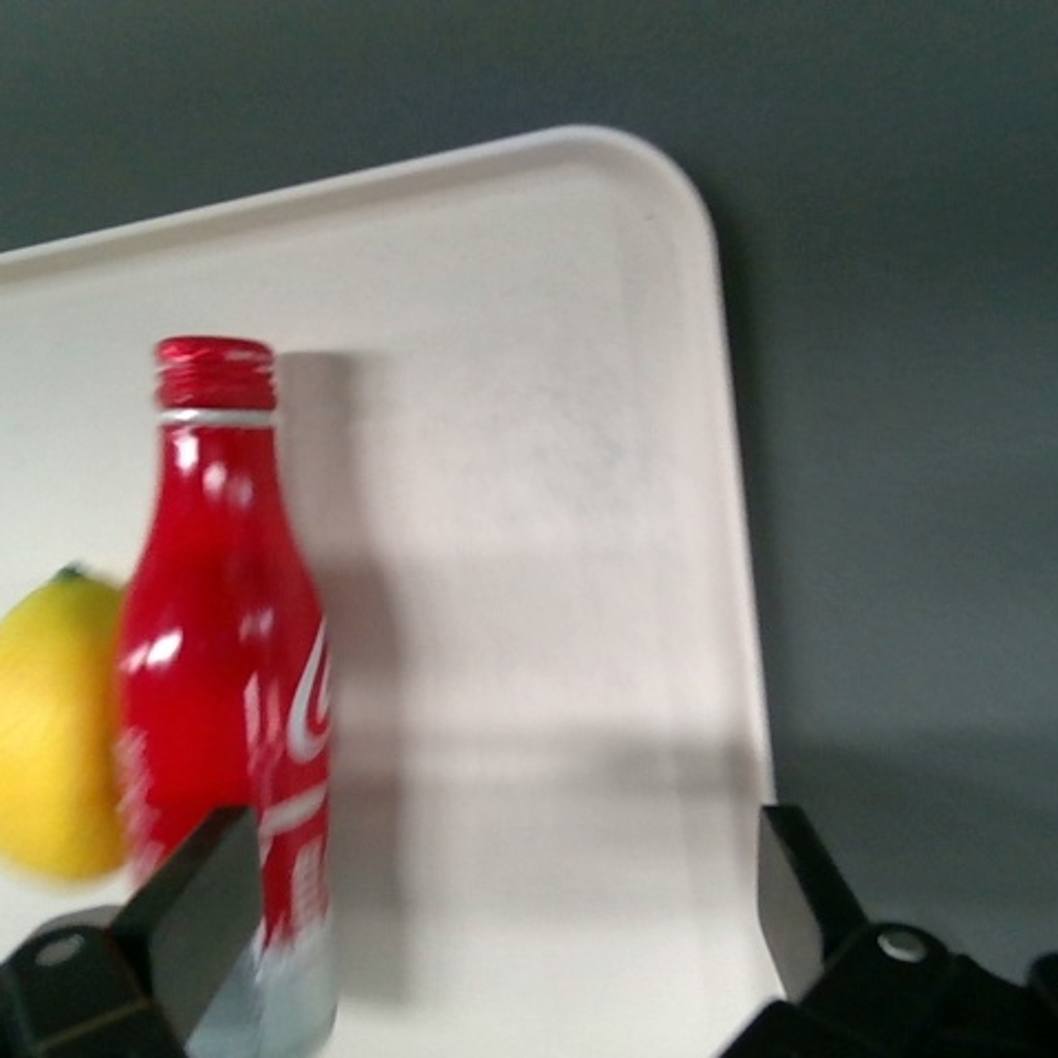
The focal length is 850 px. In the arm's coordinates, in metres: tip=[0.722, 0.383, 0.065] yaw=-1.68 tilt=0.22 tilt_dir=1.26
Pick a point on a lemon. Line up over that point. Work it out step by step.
Lemon: pixel (38, 730)
Where the gripper would land: (583, 695)
Offset right in the picture ≈ -0.135 m
Offset up in the picture ≈ -0.002 m
Picture right, in the arm's axes = (cos(yaw), sin(yaw)) = (cos(-1.68), sin(-1.68)) = (-0.109, -0.994)
Picture up, in the arm's axes = (-sin(yaw), cos(yaw)) = (0.994, -0.109)
Move = offset right · picture right + offset up · picture up = -0.135 · (-0.109, -0.994) + (-0.002) · (0.994, -0.109) = (0.013, 0.134) m
Goal = tip + move = (0.722, 0.383) + (0.013, 0.134) = (0.735, 0.517) m
Length of the move = √(0.013² + 0.134²) = 0.135 m
Lined up before moving (within 0.02 m)? 0.135 ≥ 0.02, so no
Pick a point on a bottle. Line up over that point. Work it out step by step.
Bottle: pixel (236, 664)
Where the gripper would land: (583, 695)
Offset right in the picture ≈ -0.075 m
Offset up in the picture ≈ 0.019 m
Picture right, in the arm's axes = (cos(yaw), sin(yaw)) = (cos(-1.68), sin(-1.68)) = (-0.109, -0.994)
Picture up, in the arm's axes = (-sin(yaw), cos(yaw)) = (0.994, -0.109)
Move = offset right · picture right + offset up · picture up = -0.075 · (-0.109, -0.994) + 0.019 · (0.994, -0.109) = (0.027, 0.072) m
Goal = tip + move = (0.722, 0.383) + (0.027, 0.072) = (0.749, 0.455) m
Length of the move = √(0.027² + 0.072²) = 0.077 m
Lined up before moving (within 0.02 m)? 0.077 ≥ 0.02, so no
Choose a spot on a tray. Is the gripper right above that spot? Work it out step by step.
Tray: pixel (543, 441)
Where the gripper would land: (583, 695)
Offset right in the picture ≈ -0.010 m
Offset up in the picture ≈ 0.070 m
Picture right, in the arm's axes = (cos(yaw), sin(yaw)) = (cos(-1.68), sin(-1.68)) = (-0.109, -0.994)
Picture up, in the arm's axes = (-sin(yaw), cos(yaw)) = (0.994, -0.109)
Move = offset right · picture right + offset up · picture up = -0.010 · (-0.109, -0.994) + 0.070 · (0.994, -0.109) = (0.071, 0.002) m
Goal = tip + move = (0.722, 0.383) + (0.071, 0.002) = (0.793, 0.385) m
Length of the move = √(0.071² + 0.002²) = 0.071 m
Lined up (within 0.02 m)? 0.071 ≥ 0.02, so no
